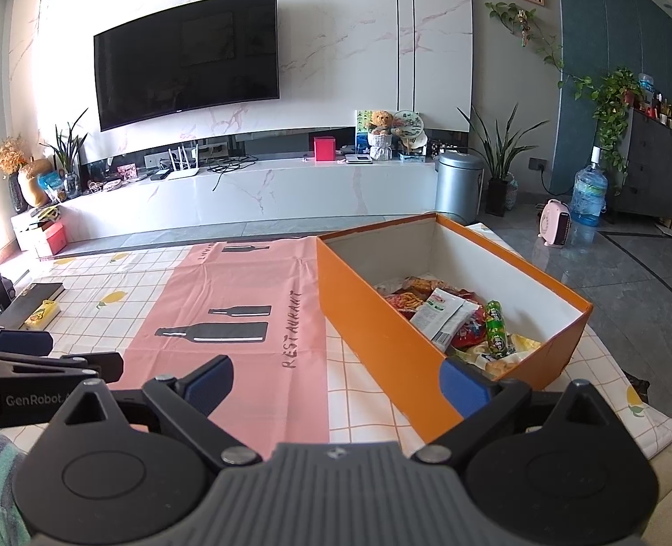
the green packet @ (x=495, y=328) depth value (millimeters): 344
estimated depth of the orange box @ (x=378, y=332) (millimeters): 332
farther from viewpoint the snacks @ (x=449, y=319) vs the spot at pixel (x=316, y=440): snacks @ (x=449, y=319)
